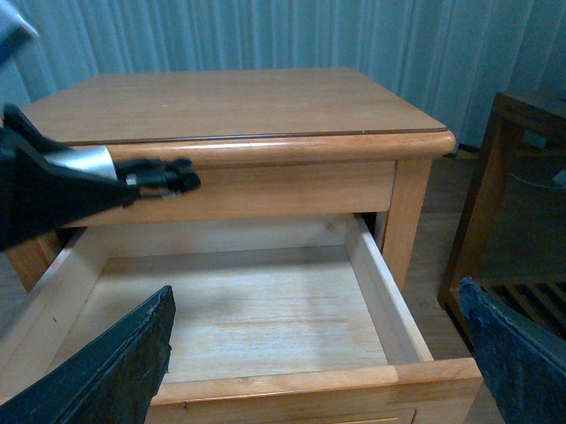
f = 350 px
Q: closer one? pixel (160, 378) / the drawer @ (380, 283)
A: Pixel (160, 378).
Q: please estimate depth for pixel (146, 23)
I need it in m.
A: 1.169 meters.
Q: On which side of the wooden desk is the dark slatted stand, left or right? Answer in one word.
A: Right
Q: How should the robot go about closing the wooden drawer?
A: Push its front panel gently and evenly.
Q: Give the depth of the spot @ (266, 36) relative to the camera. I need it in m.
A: 1.271 meters.
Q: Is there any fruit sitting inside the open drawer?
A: No, the open drawer has no fruit in it.
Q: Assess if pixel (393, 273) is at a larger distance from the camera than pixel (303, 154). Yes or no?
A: Yes.
